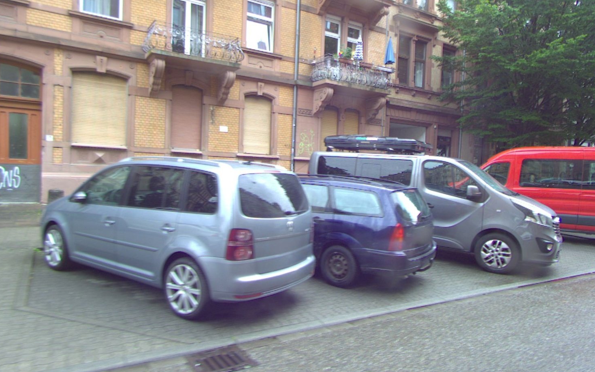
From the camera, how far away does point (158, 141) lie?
43.4 ft

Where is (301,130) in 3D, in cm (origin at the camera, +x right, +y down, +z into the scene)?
(15, -216, 1602)

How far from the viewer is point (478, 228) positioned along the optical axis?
23.5 ft

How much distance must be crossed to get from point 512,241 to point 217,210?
17.6ft

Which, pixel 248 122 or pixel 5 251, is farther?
pixel 248 122

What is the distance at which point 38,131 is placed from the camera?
1165 centimetres

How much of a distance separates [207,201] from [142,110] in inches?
397

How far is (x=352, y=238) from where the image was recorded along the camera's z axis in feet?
17.8

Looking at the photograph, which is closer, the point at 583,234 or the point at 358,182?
the point at 358,182

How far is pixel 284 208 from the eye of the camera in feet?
15.1

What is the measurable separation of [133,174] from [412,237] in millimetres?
3754

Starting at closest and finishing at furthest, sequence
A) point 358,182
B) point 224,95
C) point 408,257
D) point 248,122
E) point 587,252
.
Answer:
point 408,257, point 358,182, point 587,252, point 224,95, point 248,122

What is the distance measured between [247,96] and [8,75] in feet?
26.6

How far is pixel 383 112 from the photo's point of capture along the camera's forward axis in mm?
18457

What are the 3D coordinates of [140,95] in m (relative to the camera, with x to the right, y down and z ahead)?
(-5.07, -2.79, 12.80)

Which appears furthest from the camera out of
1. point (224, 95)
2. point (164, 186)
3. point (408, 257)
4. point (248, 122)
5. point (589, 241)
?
point (248, 122)

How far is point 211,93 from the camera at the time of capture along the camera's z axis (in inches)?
553

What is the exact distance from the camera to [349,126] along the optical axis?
17.5 m

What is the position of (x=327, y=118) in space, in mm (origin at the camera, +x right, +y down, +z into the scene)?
(1249, -2739, 16857)

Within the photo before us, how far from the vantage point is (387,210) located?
5.32 metres

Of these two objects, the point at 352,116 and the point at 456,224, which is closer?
the point at 456,224

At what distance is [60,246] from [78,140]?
24.6 ft

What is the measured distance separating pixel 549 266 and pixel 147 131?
11.5 meters
